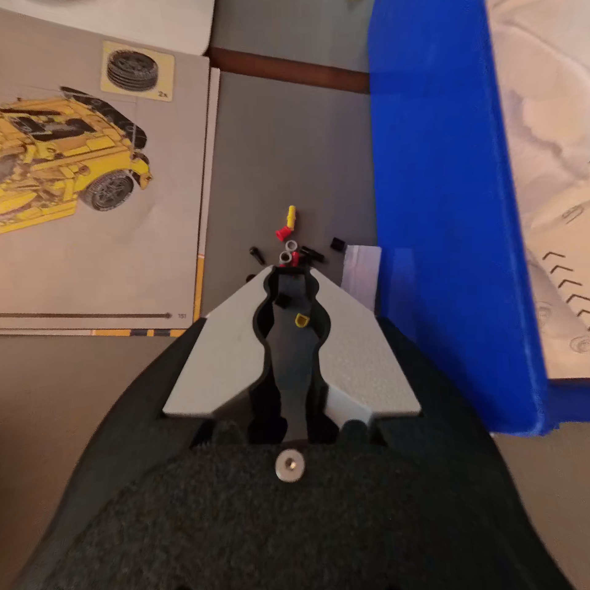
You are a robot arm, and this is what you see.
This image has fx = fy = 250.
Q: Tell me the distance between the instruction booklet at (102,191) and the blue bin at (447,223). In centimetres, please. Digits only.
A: 18.7
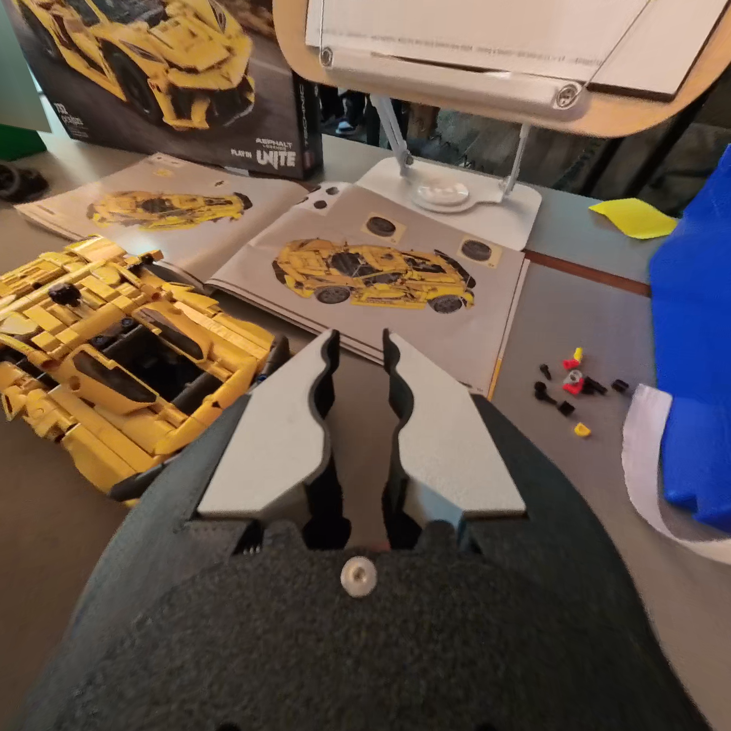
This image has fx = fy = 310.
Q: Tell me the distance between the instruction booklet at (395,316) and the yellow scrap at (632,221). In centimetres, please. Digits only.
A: 33.5
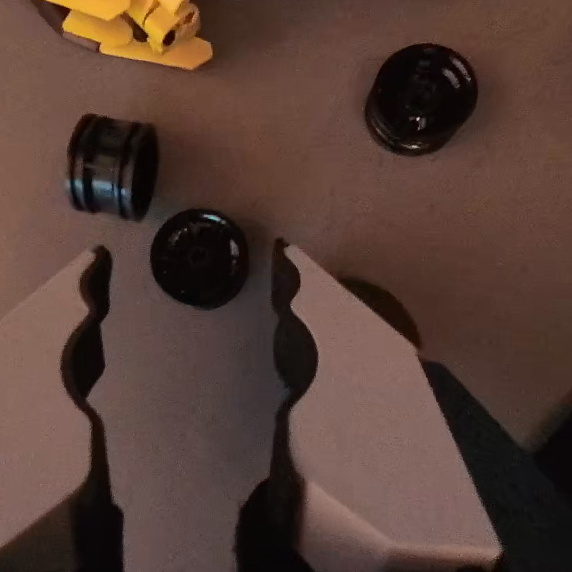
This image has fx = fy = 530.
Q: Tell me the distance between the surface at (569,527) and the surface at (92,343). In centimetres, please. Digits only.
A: 7.9
